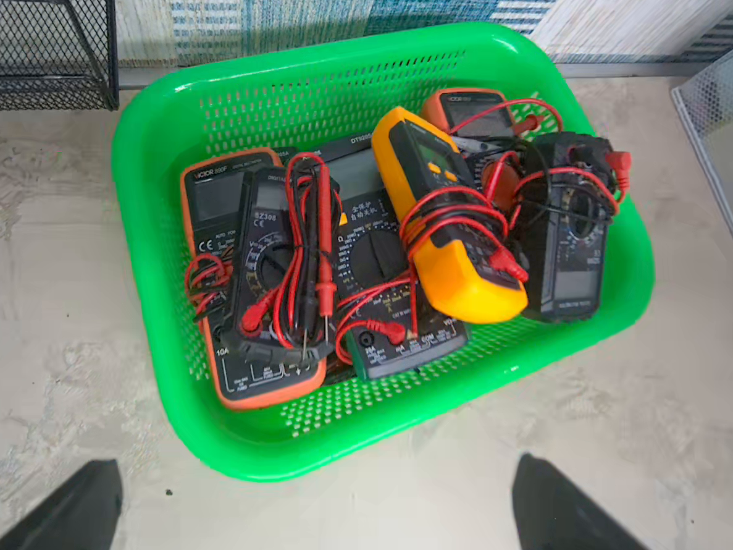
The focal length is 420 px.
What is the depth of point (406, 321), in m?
0.266
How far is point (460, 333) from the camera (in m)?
0.263
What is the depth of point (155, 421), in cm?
31.2
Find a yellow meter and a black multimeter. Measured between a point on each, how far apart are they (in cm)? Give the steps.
Yellow meter: at (472, 277), depth ≈ 21.4 cm
Black multimeter: at (368, 262), depth ≈ 28.1 cm
Gap in the image plane ≈ 4.6 cm
Depth gap = 28.1 - 21.4 = 6.7 cm
Straight-line distance = √(gap in the image plane² + depth gap²) = √(4.6² + 6.7²) = 8.1 cm
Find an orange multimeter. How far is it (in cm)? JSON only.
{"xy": [254, 385], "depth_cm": 26.0}
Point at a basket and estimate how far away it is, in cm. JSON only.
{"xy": [303, 97], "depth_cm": 33.4}
